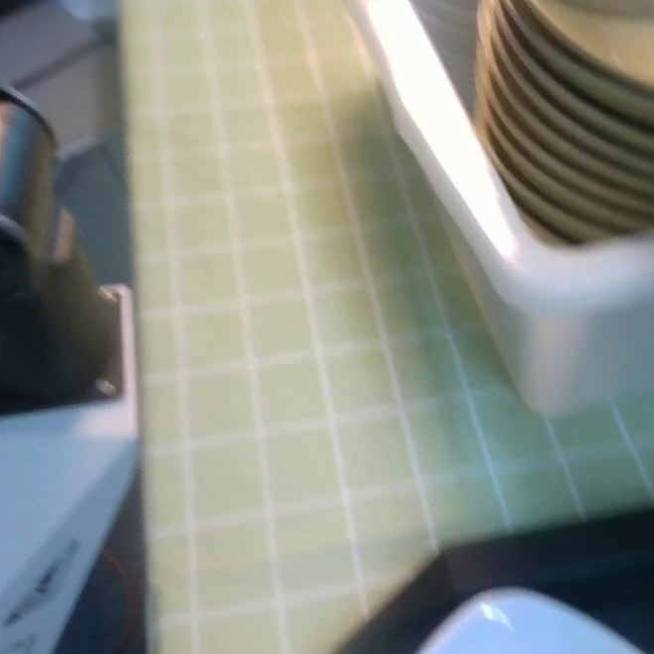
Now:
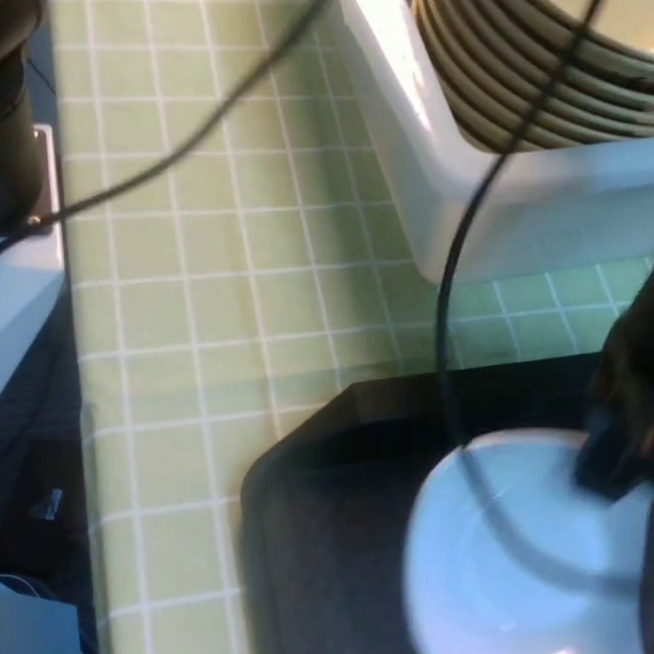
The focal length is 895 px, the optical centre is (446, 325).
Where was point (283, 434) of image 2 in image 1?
[368, 614]
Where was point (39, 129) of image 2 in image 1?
[114, 290]
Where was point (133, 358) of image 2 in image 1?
[202, 531]
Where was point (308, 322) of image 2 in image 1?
[396, 471]
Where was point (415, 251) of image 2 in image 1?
[513, 376]
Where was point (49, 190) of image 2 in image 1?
[123, 353]
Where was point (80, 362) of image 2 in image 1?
[148, 540]
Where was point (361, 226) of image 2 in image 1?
[452, 355]
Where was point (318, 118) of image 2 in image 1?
[401, 243]
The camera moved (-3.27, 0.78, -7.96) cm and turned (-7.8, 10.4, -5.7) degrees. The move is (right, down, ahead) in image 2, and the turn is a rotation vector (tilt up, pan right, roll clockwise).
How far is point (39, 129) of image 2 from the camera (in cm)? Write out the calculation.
Same point in image 1: (114, 290)
Lens distortion: small
With the camera's turn undone = (114, 290) rotated by (7.8, -10.4, 5.7) degrees = (-82, 112)
Shift in x = -82 - 39 = -121 px
Pixels from centre = -82 - 446 = -528 px
Depth = (focal length × move right - pixels from centre × move ahead) / shift = (895 × (-3.27) - (-528) × (-7.96)) / (-121) = (-2926.65 - 4202.88) / (-121) = -7129.53 / (-121) = 58.9 cm
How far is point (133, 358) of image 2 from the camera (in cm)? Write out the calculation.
Same point in image 1: (202, 531)
Lens distortion: small
With the camera's turn undone = (202, 531) rotated by (7.8, -10.4, 5.7) degrees = (9, 381)
Shift in x = 9 - 133 = -124 px
Pixels from centre = 9 - 446 = -437 px
Depth = (focal length × move right - pixels from centre × move ahead) / shift = (895 × (-3.27) - (-437) × (-7.96)) / (-124) = (-2926.65 - 3478.52) / (-124) = -6405.17 / (-124) = 51.7 cm
